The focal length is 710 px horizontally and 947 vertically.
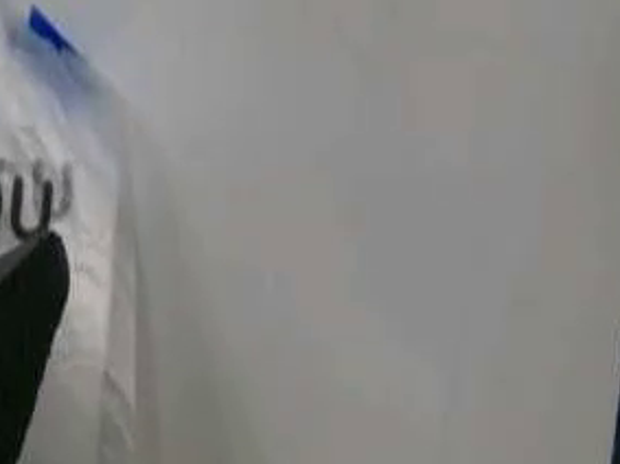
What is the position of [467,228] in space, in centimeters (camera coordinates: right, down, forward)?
(11.1, -0.2, 49.6)

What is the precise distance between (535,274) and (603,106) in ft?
0.327

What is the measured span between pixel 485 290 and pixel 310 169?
138 millimetres

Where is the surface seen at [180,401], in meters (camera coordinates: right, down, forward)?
(-0.088, 0.088, 0.488)

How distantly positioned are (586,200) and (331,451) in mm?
222

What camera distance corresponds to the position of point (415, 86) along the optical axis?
489 mm

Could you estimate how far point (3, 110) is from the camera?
1.425 feet

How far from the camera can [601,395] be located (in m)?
0.509

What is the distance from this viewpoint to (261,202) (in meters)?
0.486

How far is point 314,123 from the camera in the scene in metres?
0.486

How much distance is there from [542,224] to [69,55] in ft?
1.093

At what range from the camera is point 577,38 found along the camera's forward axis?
1.623 ft

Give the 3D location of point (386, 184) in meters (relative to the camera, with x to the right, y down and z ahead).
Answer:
(0.054, -0.024, 0.491)

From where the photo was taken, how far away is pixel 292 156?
48.6cm

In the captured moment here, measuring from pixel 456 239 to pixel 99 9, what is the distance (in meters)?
0.271

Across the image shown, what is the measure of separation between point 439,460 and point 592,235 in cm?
16.1

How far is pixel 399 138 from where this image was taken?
490mm

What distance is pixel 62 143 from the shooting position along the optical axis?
438 mm
